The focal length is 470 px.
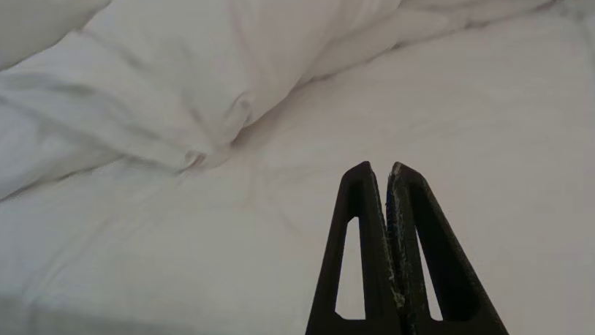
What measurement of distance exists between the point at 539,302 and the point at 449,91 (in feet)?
1.479

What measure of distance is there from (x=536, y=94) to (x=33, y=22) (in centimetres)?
77.2

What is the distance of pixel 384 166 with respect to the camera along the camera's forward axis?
654mm

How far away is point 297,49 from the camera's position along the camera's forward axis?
0.714 metres

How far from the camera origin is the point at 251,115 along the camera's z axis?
2.245 ft

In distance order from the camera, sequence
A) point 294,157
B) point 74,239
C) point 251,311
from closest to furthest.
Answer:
1. point 251,311
2. point 74,239
3. point 294,157

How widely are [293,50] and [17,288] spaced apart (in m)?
0.464

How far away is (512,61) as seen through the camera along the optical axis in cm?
88.3

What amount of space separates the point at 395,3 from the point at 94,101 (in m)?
0.527

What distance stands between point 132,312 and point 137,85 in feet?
0.956

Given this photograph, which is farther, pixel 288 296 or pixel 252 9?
pixel 252 9

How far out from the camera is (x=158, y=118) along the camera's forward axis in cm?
64.5

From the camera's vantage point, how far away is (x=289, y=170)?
67.1cm

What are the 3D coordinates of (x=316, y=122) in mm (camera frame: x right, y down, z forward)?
(32, -70, 764)

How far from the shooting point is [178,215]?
614mm

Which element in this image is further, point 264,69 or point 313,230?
point 264,69

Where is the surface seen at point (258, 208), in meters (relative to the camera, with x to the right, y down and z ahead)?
(-0.049, 0.054, 0.614)

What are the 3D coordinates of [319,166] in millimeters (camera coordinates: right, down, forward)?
(33, -1, 676)

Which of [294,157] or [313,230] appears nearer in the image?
[313,230]

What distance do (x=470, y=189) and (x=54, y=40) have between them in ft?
2.016

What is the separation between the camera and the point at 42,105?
2.157ft

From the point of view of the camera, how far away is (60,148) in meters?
0.666

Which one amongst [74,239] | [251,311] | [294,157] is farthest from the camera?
[294,157]
